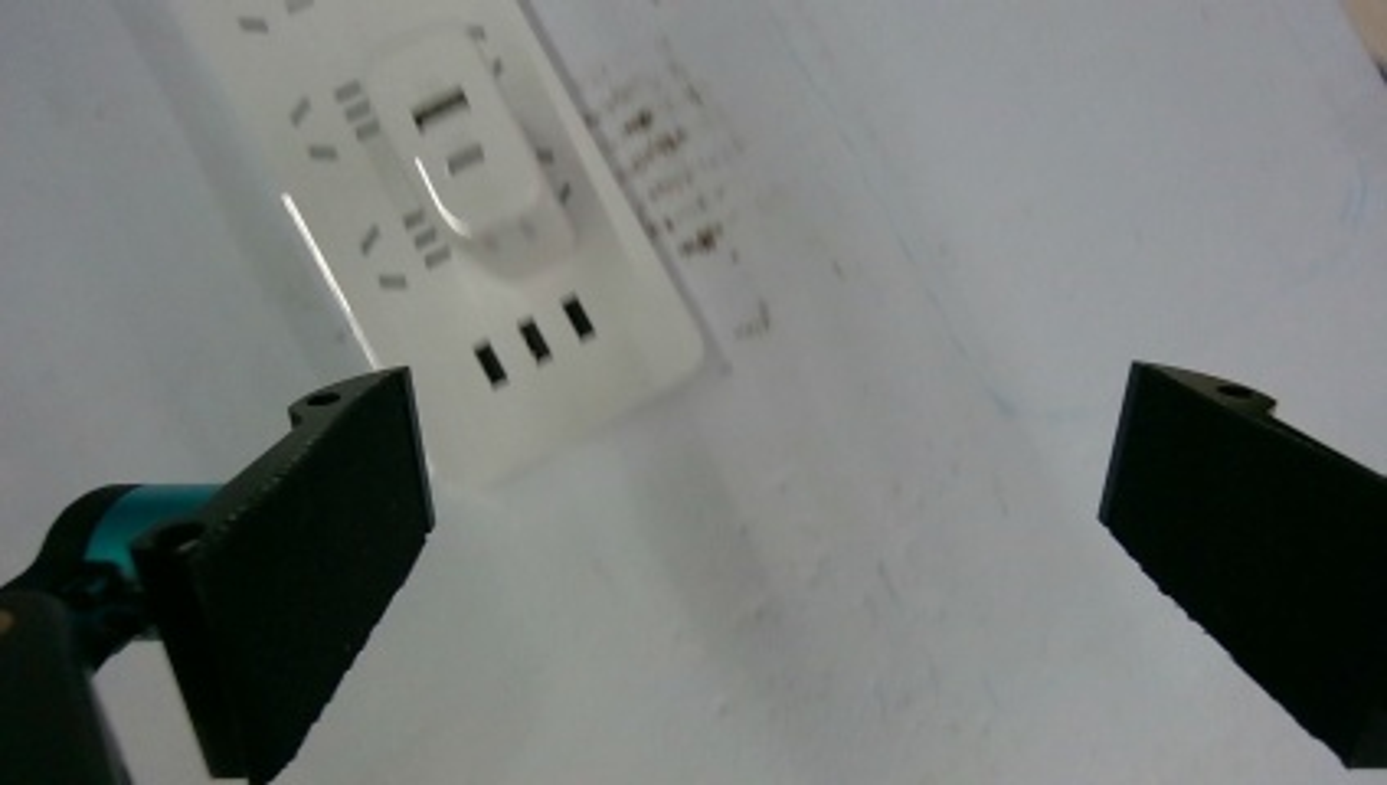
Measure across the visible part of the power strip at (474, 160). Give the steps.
Real span ≈ 8.5 cm
Edges: (312, 253), (571, 106)
Span in pixels = √((571 − 312)² + (253 − 106)²) = 298 px
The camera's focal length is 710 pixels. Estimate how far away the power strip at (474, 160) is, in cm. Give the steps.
Distance = focal length × real span ÷ span in pixels = 710 × 8.5 ÷ 298 = 20.3 cm
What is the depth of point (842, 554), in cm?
23.6
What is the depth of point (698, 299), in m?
0.237
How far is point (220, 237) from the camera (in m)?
0.223
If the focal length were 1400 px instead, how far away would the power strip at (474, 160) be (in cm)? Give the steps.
Distance = focal length × real span ÷ span in pixels = 1400 × 8.5 ÷ 298 = 39.9 cm
